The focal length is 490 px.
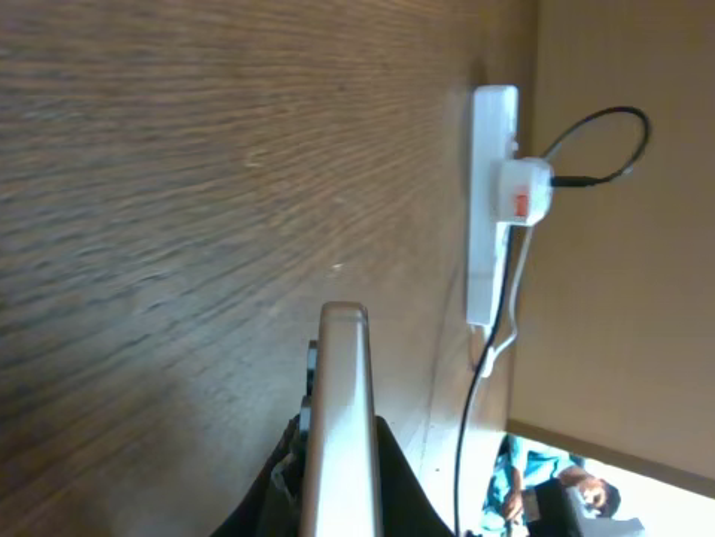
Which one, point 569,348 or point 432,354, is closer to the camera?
point 432,354

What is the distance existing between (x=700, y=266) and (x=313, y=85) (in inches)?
29.23

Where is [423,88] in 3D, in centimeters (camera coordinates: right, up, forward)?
(3.7, 10.1, 27.2)

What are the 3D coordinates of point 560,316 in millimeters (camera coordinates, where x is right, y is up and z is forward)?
(346, -82, 827)

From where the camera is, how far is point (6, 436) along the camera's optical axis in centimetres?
8.9

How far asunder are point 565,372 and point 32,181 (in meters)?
0.900

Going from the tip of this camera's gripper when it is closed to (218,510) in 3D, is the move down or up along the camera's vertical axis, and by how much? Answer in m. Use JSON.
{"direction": "down", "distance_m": 0.042}

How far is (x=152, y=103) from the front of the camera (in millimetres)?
110

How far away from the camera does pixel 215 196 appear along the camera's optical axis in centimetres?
13.3

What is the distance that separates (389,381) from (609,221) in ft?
1.998

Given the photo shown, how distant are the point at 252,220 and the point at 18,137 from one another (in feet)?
0.228

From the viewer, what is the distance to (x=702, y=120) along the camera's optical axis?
0.649 m

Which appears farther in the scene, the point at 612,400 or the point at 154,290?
the point at 612,400

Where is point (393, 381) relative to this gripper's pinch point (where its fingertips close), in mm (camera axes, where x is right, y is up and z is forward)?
(24, -32, 187)

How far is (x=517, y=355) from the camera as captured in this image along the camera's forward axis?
0.889 m

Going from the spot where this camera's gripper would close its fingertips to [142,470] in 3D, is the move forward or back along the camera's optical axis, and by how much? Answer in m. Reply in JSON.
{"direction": "forward", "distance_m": 0.025}

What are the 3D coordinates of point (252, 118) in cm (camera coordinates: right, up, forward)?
(-3.1, 4.4, 14.3)

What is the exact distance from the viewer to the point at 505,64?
0.480m

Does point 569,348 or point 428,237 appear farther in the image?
point 569,348

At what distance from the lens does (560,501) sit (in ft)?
0.835

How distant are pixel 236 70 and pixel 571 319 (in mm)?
804

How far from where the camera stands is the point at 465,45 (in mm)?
341

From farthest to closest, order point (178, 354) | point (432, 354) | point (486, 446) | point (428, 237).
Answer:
point (486, 446), point (432, 354), point (428, 237), point (178, 354)

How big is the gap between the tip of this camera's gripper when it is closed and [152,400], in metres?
0.055

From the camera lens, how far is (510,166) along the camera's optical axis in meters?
0.375

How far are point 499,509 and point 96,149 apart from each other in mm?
2639

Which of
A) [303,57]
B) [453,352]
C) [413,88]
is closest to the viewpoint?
[303,57]
